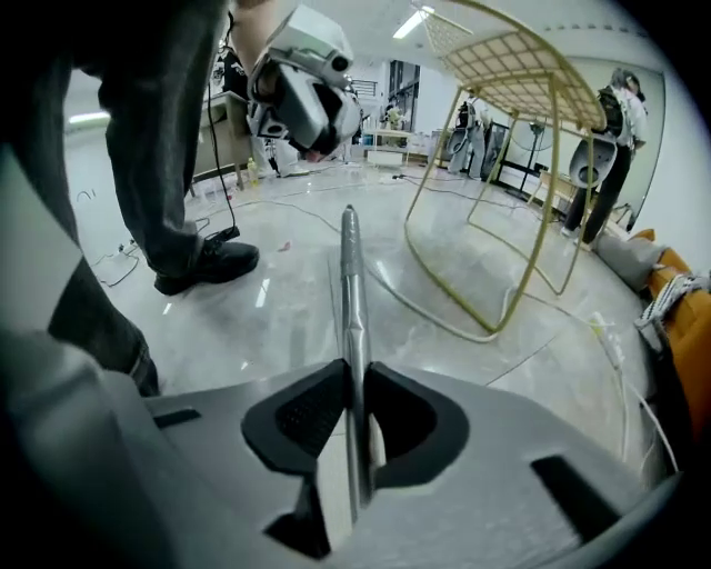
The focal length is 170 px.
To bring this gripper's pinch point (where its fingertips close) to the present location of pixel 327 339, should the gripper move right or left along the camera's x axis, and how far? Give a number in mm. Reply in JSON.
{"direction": "left", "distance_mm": 41}

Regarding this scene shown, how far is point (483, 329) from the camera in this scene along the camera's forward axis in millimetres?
262

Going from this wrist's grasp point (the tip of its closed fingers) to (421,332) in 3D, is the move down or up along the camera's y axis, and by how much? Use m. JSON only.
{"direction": "down", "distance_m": 0.037}

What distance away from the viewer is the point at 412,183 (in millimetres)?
1194

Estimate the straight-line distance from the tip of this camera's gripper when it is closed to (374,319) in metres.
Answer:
0.183

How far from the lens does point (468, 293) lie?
32.9 cm

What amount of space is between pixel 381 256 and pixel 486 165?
11.627ft

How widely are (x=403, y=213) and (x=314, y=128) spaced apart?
2.034 ft

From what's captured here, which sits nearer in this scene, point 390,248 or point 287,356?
point 287,356

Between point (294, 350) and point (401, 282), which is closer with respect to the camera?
point (294, 350)

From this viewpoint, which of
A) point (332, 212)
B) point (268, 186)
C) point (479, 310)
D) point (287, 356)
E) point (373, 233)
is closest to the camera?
point (287, 356)

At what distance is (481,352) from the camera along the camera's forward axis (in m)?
0.232

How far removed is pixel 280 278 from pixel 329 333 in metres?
0.181

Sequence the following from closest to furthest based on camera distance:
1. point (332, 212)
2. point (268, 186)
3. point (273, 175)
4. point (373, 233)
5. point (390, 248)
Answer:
1. point (390, 248)
2. point (373, 233)
3. point (332, 212)
4. point (268, 186)
5. point (273, 175)

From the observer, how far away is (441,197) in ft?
3.120

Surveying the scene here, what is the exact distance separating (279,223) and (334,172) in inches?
50.42

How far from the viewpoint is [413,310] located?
29.8 centimetres

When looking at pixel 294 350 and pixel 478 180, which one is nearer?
pixel 294 350

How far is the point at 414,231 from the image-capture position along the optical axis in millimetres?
540

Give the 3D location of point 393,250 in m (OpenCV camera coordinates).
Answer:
(0.099, -0.078, 0.446)

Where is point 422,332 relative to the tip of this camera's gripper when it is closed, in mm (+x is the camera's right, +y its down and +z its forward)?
(117, 37, 159)

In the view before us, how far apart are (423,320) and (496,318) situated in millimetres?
162

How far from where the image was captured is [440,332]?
0.866ft

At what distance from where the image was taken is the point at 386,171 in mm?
1661

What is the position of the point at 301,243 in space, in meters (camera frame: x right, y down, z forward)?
(-0.160, -0.102, 0.464)

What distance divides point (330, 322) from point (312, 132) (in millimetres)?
257

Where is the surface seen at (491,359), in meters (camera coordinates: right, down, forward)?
(0.225, 0.135, 0.222)
